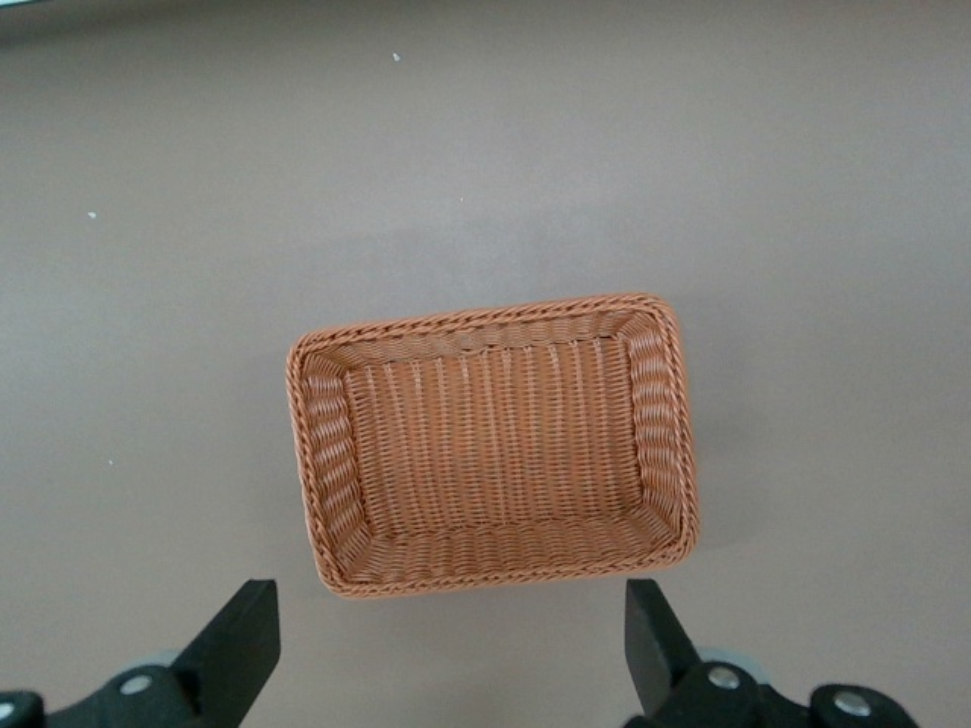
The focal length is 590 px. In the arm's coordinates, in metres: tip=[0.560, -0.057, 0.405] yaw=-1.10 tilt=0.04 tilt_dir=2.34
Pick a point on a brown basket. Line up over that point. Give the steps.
Brown basket: at (493, 446)
Going straight down, the gripper lands at: (494, 393)
Error right in the image ≈ -0.002 m
Error up in the image ≈ -0.052 m
Image right, in the arm's axes = (cos(yaw), sin(yaw)) = (cos(-1.10), sin(-1.10)) = (0.454, -0.891)
Image up, in the arm's axes = (-sin(yaw), cos(yaw)) = (0.891, 0.454)
Move = error right × image right + error up × image up = -0.002 × (0.454, -0.891) + (-0.052) × (0.891, 0.454) = (-0.047, -0.022) m
New position = tip + move = (0.560, -0.057) + (-0.047, -0.022) = (0.513, -0.079) m
Distance to move = √((-0.047)² + (-0.022)²) = 0.052 m
Already lined up (within 0.02 m)? 0.052 ≥ 0.02, so no
